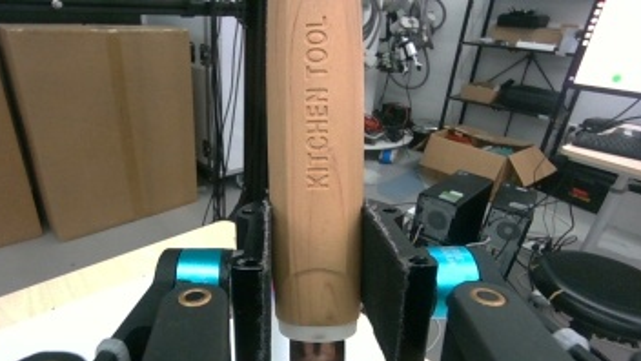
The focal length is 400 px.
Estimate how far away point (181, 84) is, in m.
1.91
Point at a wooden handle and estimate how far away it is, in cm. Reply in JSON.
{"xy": [314, 26], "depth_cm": 9.1}
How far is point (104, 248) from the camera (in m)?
1.77
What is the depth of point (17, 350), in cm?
47.0
